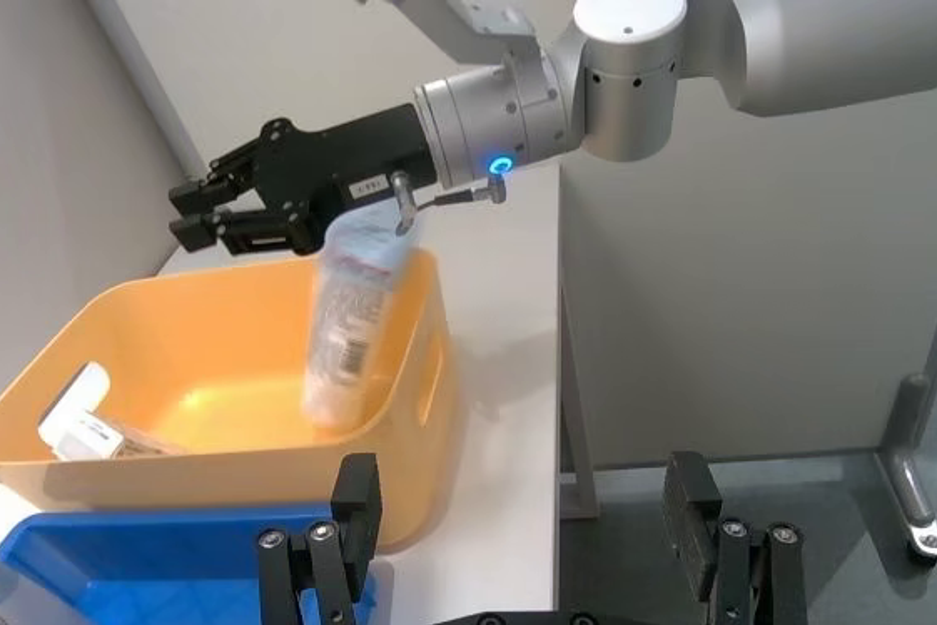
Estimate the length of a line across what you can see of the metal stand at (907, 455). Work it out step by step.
Real size ≈ 35.9 cm
Endpoints: (900, 384), (918, 559)
Size in the image = √((918 − 900)² + (559 − 384)²) = 176 px
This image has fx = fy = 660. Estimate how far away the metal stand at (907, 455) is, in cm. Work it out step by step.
Distance = focal length × real size / size in the image = 660 × 35.9 / 176 = 134.6 cm
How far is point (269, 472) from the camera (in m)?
0.390
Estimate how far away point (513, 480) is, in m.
0.505
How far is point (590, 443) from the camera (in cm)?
141.2
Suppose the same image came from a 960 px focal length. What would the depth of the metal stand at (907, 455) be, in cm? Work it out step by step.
Distance = focal length × real size / size in the image = 960 × 35.9 / 176 = 195.8 cm
